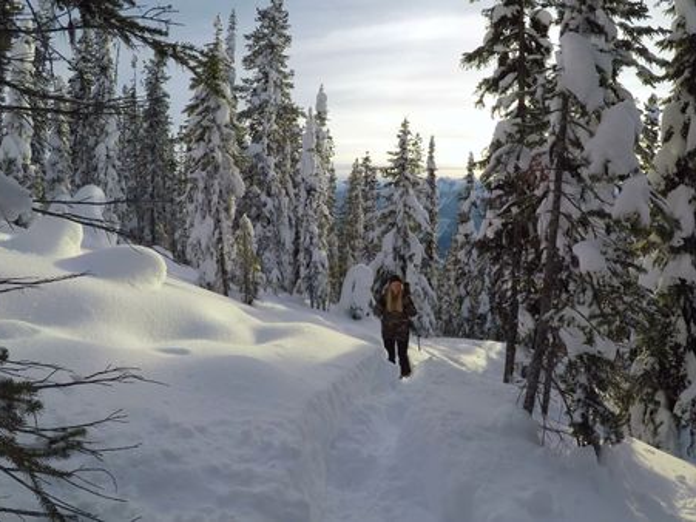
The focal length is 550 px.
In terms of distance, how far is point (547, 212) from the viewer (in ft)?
31.0

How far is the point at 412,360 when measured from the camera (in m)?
20.2

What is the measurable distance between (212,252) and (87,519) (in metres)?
26.1

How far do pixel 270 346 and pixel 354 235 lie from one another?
43.8m

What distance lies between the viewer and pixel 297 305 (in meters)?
39.6

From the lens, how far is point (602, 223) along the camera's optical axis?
979 cm

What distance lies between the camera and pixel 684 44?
1164 cm

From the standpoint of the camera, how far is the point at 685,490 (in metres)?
8.36

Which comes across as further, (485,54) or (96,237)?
(96,237)

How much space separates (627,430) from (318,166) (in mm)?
32682

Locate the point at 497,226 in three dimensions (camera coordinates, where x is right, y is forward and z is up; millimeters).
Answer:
(4208, 15274, 977)

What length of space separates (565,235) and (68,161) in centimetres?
4076

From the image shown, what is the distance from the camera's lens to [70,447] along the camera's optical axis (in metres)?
4.01

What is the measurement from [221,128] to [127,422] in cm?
2295

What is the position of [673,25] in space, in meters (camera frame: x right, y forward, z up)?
(7.37, 11.94, 5.34)

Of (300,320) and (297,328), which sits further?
(300,320)

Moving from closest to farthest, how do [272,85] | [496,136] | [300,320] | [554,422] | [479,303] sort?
[554,422] → [496,136] → [300,320] → [272,85] → [479,303]

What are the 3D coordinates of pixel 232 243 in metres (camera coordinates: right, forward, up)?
(-6.16, 30.55, 0.95)

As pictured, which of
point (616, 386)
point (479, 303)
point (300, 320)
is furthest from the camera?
point (479, 303)

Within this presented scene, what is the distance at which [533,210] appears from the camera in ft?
33.2

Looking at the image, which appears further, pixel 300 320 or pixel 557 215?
pixel 300 320

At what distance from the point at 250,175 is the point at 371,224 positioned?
17.7 meters

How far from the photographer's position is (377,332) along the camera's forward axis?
1237 inches
